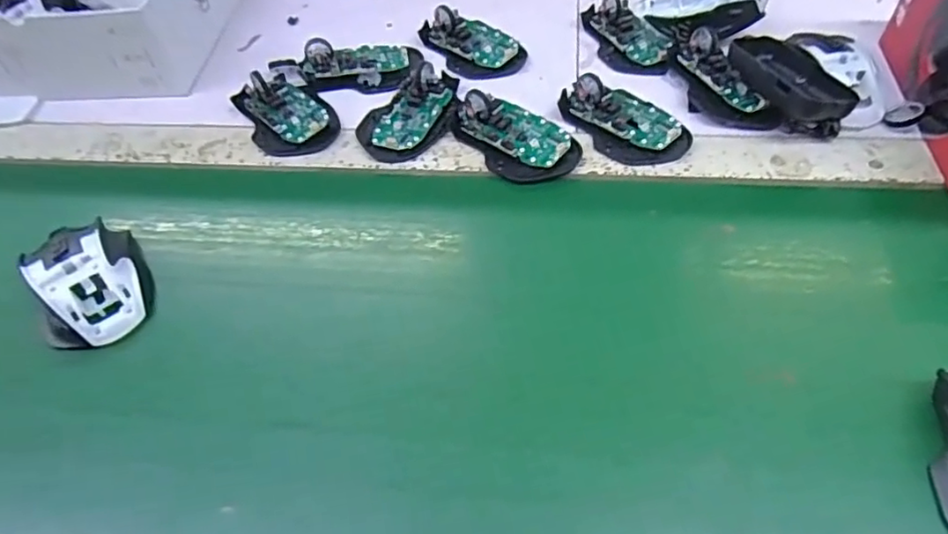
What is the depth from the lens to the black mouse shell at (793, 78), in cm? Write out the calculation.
Edge pixels: (741, 37), (839, 120)
Actual size parallel to the image plane ~ 10.5 cm
Size in pixels = sqrt((839 - 741)**2 + (120 - 37)**2) = 128 px
Focal length ~ 590 px
Depth = focal length * actual size / size in pixels = 590 * 10.5 / 128 = 48.4 cm
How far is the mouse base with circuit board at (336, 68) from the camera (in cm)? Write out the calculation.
Edge pixels: (269, 62), (408, 75)
Actual size parallel to the image plane ~ 13.3 cm
Size in pixels = sqrt((408 - 269)**2 + (75 - 62)**2) = 140 px
Depth = focal length * actual size / size in pixels = 590 * 13.3 / 140 = 56.0 cm
